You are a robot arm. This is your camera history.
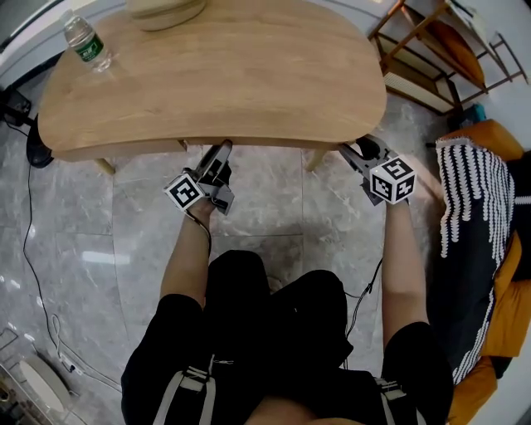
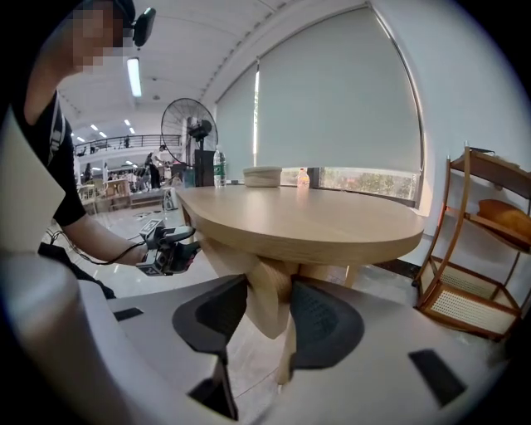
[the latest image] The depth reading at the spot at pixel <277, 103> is 1.37 m.
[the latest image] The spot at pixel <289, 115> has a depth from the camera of 1.29 m.
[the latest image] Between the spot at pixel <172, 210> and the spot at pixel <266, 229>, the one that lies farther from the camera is the spot at pixel <172, 210>.
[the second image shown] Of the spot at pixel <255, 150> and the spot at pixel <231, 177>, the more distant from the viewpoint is the spot at pixel <231, 177>.
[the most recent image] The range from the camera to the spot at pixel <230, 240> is 0.09 m.
